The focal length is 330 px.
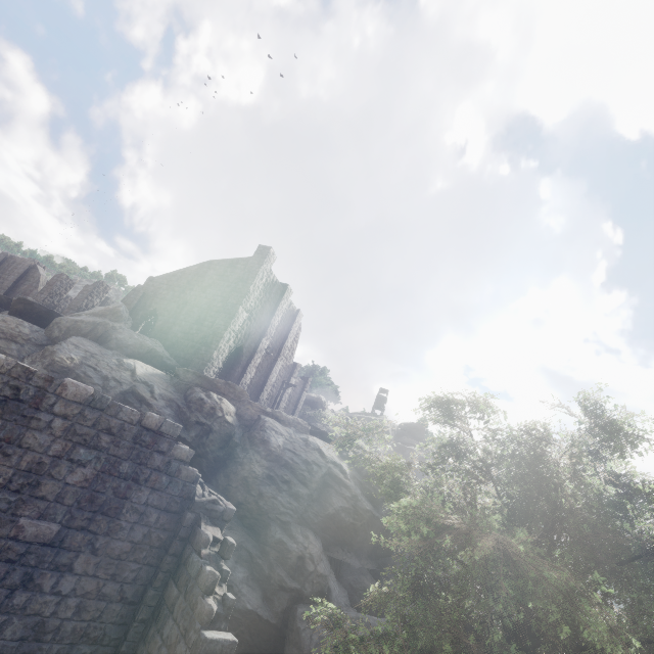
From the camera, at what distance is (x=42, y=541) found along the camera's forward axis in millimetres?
7305

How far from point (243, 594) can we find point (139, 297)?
23415 mm

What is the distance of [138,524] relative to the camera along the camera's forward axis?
8.55 metres

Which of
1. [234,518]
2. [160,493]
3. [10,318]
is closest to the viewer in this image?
[160,493]

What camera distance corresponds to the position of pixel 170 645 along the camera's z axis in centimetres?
700

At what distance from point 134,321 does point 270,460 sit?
712 inches

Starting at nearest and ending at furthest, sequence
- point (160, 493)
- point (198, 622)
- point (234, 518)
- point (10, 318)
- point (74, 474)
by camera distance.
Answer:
point (198, 622), point (74, 474), point (160, 493), point (234, 518), point (10, 318)

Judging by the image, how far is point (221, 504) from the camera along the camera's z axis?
9.69 m

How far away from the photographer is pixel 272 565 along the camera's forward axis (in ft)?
45.6

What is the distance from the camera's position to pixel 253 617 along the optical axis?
1252 cm

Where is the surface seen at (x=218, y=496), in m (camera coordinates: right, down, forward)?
(-3.52, 5.47, 10.59)

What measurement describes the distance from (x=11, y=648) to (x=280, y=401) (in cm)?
2914

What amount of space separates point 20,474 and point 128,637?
4.68 m

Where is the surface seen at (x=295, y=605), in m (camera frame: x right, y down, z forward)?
(-1.27, 11.33, 13.30)

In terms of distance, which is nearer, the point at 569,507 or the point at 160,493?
the point at 569,507

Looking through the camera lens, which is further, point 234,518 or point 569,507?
point 234,518

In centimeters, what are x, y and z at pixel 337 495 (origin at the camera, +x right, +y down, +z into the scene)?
(56, 873, 1698)

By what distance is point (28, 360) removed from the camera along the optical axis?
15.7m

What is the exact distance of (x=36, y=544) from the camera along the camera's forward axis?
23.9 feet

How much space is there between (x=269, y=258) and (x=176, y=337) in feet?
32.0

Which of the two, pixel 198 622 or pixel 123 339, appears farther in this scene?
pixel 123 339

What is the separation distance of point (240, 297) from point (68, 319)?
10749 mm

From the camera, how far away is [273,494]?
15.6 m
